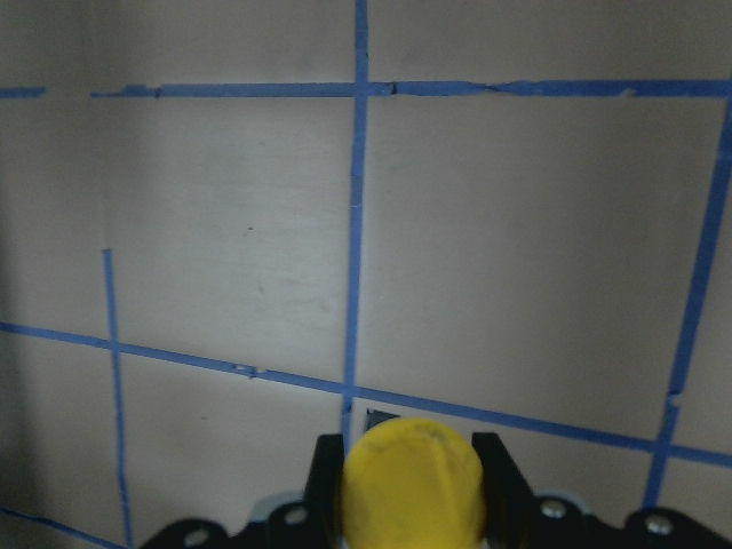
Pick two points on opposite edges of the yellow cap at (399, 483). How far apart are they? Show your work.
Actual size ≈ 3.5 cm
Endpoints: (343, 483), (482, 483)
Size in pixels = 482 - 343 = 139 px
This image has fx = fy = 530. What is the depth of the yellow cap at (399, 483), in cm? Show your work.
Distance from the camera = focal length × actual size / size in pixels = 530 × 3.5 / 139 = 13.3 cm
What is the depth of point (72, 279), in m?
0.52
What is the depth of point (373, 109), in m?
0.39
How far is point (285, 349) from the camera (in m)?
0.46
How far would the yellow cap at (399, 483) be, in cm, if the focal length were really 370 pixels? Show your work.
Distance from the camera = focal length × actual size / size in pixels = 370 × 3.5 / 139 = 9.3 cm
